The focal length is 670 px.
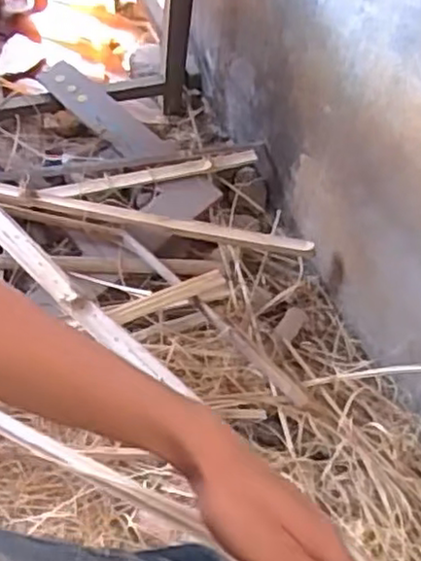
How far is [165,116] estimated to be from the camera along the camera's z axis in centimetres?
120.3

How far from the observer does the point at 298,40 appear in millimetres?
867

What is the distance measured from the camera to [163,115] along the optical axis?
3.949ft

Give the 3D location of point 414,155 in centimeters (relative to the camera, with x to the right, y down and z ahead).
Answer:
(20.5, -13.0, 73.1)

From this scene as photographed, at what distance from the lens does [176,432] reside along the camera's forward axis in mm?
419

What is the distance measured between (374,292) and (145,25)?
2.504 feet

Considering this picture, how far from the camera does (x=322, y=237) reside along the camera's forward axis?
0.977 meters

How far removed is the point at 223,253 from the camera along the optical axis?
0.982 meters

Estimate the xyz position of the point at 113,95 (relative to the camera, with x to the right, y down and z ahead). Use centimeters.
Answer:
(-16.7, -31.4, 112.2)

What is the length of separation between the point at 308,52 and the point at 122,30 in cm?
53.6

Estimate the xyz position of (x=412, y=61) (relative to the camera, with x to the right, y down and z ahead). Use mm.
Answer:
(191, -213, 683)

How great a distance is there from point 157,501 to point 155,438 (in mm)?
108

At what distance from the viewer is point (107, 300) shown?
92.7cm

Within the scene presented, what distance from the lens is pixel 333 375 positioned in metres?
0.873

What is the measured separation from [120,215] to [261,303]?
0.765 feet

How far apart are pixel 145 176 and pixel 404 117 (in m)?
0.419

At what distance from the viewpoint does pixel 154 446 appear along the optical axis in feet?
1.403

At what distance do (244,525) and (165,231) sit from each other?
0.606m
